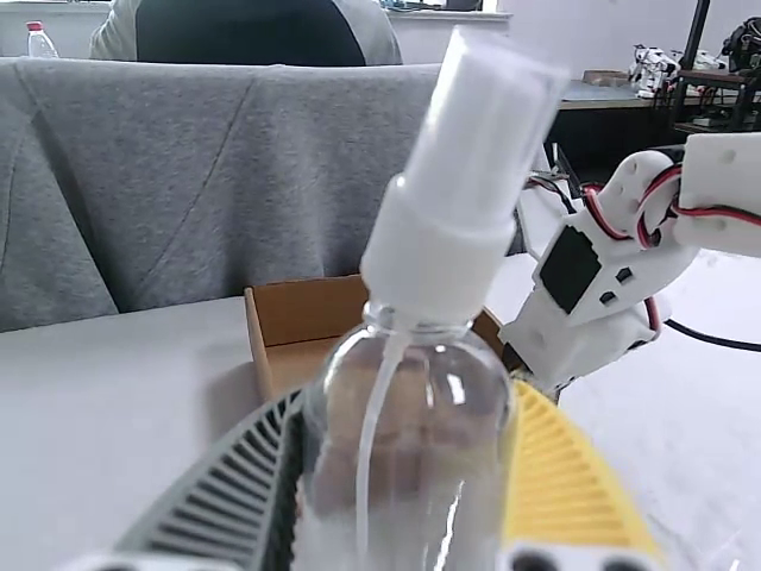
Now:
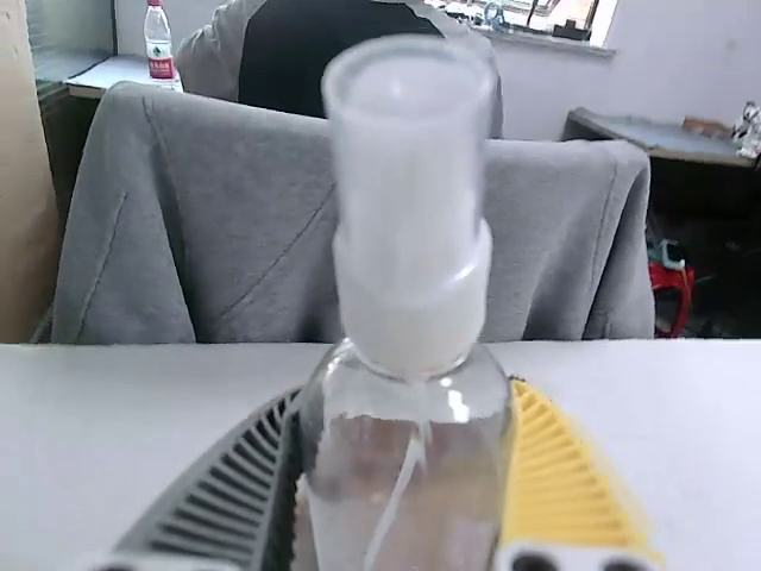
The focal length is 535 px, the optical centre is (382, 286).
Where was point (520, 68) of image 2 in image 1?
[421, 45]
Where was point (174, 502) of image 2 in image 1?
on the gripper
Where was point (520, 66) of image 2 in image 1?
[421, 43]
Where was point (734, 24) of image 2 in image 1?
out of view
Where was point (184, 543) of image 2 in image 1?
on the gripper
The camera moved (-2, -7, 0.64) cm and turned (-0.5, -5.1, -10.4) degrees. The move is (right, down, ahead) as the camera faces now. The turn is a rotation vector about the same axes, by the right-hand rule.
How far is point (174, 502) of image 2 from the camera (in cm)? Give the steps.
Same point in image 1: it moves with the camera, so can't triangulate
Depth: about 8.4 cm
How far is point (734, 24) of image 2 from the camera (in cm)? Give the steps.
Same point in image 1: out of view, so can't triangulate
Depth: about 224.7 cm
